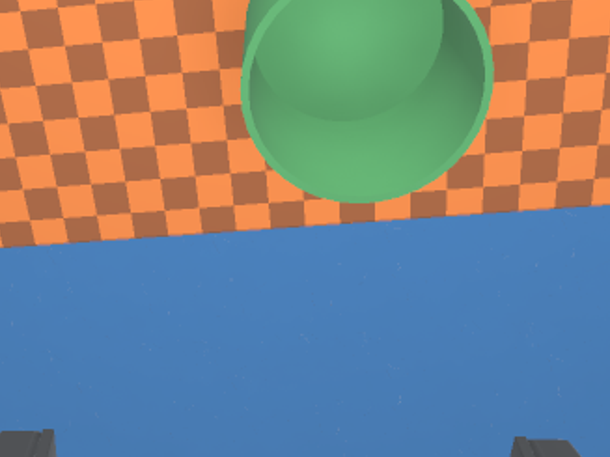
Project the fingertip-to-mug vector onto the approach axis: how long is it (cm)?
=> About 27.2cm.
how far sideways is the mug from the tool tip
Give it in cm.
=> Right: 5.0cm.
